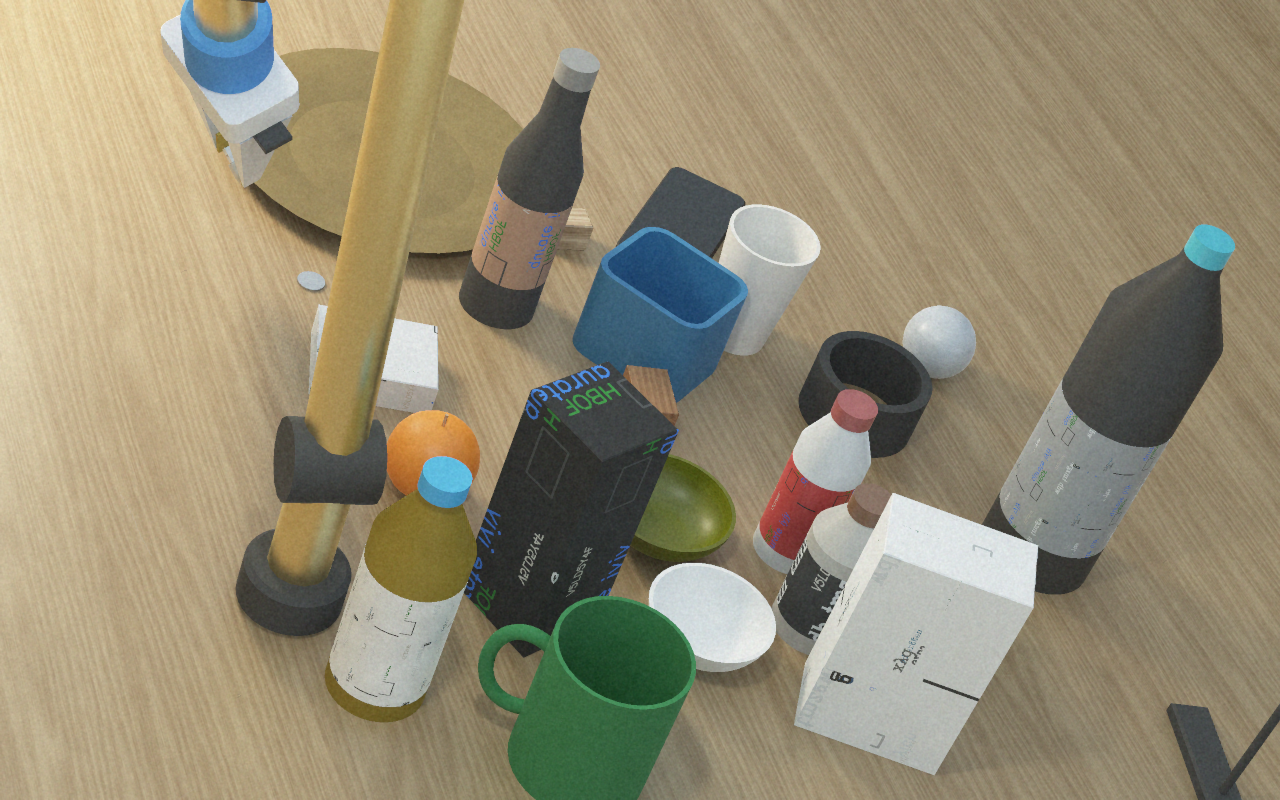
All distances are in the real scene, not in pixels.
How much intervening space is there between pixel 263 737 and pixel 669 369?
0.474 meters

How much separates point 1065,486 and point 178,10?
0.844m

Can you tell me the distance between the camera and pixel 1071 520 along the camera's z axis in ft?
5.732

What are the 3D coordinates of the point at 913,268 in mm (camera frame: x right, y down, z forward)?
(234, -113, 2062)

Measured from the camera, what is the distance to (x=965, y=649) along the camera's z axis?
5.074ft

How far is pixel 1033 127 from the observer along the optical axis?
2299 millimetres

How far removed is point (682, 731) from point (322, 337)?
36.6 cm

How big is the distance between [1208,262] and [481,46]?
74.8 cm

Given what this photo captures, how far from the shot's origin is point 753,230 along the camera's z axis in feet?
6.193

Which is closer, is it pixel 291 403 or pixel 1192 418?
pixel 291 403

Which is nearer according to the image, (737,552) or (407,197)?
(407,197)

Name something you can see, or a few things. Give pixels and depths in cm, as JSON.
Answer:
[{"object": "bottle", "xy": [816, 477], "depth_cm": 166.8}]

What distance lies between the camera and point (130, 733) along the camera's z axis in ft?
4.741

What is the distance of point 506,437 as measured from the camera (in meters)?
1.744

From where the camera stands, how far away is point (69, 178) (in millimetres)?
1812

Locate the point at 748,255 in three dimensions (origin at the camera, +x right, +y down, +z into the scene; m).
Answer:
(0.083, -0.110, 1.829)

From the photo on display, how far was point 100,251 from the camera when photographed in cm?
176.1

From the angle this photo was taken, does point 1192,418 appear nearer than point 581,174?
No
